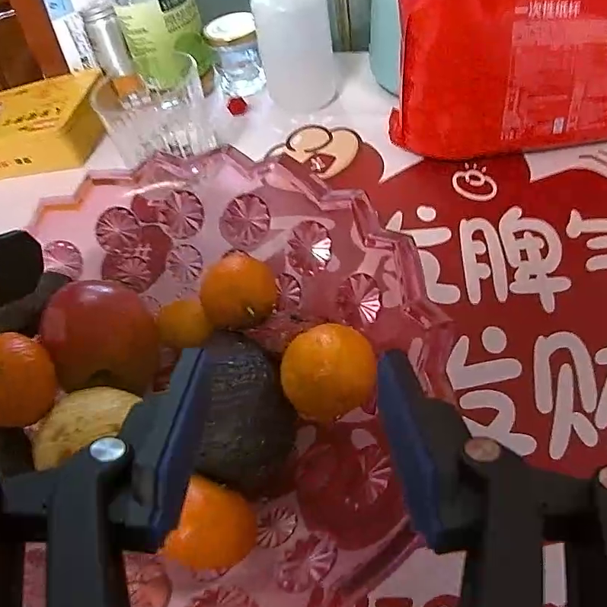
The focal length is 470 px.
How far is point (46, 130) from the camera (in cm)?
36.5
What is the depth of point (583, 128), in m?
0.31
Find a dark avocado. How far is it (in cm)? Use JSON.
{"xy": [250, 417], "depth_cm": 18.2}
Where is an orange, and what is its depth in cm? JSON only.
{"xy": [327, 368], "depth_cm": 18.0}
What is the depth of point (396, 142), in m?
0.35
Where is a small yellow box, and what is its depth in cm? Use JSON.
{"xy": [43, 125], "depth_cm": 36.9}
